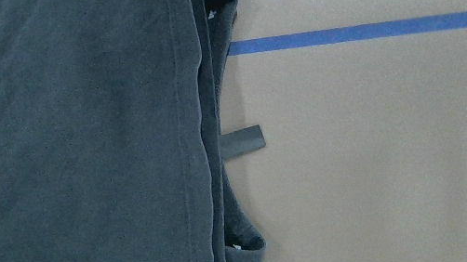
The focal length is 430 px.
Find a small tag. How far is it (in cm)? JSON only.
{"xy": [241, 139], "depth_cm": 30.9}
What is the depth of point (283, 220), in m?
0.302
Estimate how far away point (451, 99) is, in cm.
26.9
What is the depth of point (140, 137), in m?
0.330
